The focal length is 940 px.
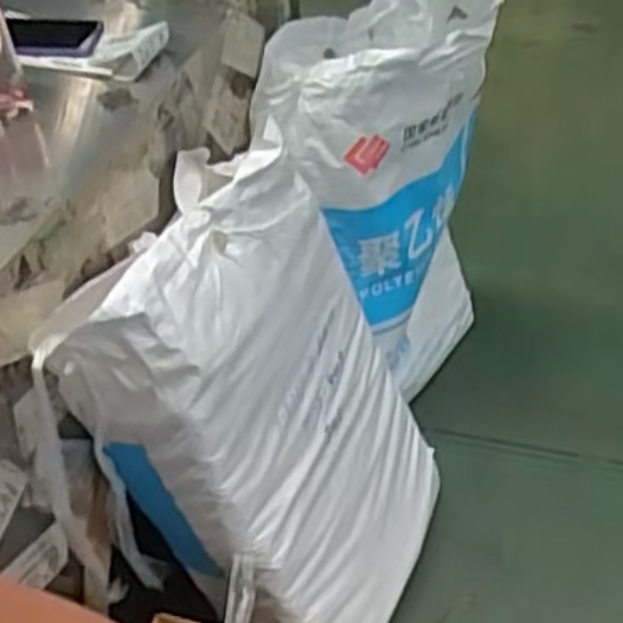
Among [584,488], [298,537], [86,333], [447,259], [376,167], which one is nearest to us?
[86,333]

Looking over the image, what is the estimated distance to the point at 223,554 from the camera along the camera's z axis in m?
1.248

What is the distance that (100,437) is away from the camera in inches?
45.25

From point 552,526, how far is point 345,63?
88.8 centimetres

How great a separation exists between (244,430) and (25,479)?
251mm

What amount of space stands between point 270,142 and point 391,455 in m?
0.553

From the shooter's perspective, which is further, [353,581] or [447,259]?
[447,259]

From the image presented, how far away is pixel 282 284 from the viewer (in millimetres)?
1216

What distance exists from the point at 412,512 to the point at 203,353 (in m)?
0.628

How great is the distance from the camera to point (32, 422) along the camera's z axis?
1.081 meters

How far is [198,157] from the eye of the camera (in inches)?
49.78

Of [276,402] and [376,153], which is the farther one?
[376,153]

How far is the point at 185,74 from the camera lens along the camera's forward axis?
1240 millimetres

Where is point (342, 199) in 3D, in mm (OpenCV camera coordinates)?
(47, -169, 1417)

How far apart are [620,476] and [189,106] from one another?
101.5cm

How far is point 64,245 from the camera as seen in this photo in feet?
3.449

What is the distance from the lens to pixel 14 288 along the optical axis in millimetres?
996

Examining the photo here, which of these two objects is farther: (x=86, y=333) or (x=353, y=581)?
(x=353, y=581)

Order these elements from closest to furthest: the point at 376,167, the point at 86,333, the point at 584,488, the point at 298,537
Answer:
the point at 86,333 < the point at 298,537 < the point at 376,167 < the point at 584,488

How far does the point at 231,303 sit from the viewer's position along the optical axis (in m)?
1.122

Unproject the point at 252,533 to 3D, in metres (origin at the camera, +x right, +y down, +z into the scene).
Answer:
(-0.073, 0.279, 1.219)

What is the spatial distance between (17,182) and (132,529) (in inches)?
18.41

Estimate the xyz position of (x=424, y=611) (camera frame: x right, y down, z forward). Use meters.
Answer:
(0.184, 0.481, 1.541)
